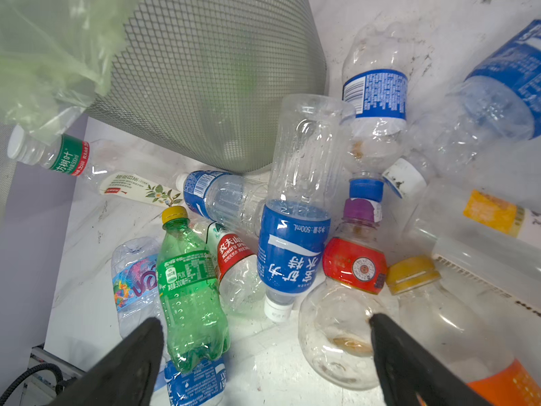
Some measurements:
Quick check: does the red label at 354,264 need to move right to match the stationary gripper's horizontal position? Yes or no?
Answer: No.
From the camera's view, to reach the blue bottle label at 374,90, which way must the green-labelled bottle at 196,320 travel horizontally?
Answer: Right.
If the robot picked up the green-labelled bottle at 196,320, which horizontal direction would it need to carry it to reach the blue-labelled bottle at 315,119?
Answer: Right.
